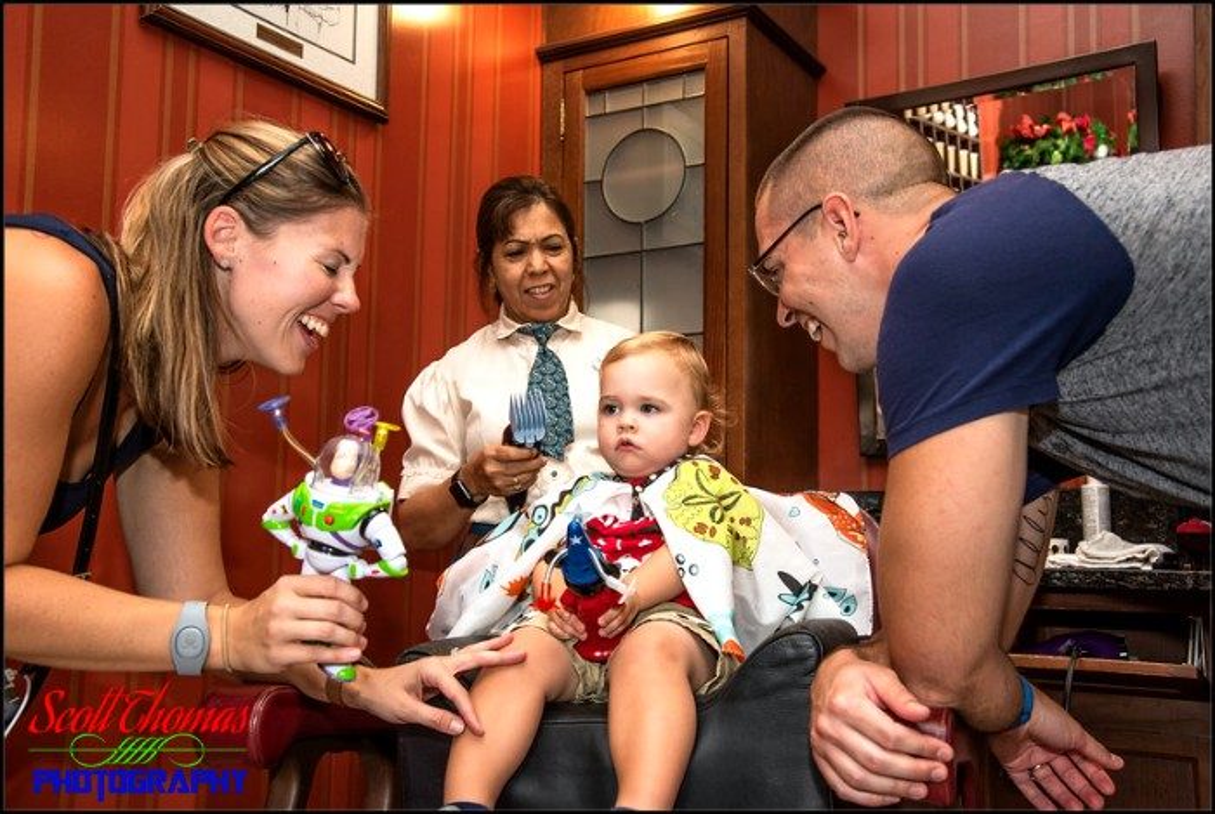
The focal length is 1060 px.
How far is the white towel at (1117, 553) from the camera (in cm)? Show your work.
Edges: (1049, 550), (1172, 552)
Physical span ≈ 33.5 cm
Span in the image = sqrt((1172 - 1049)^2 + (552 - 550)^2) = 123 px
Distance = focal length * physical span / span in the image = 1060 * 33.5 / 123 = 288.7 cm
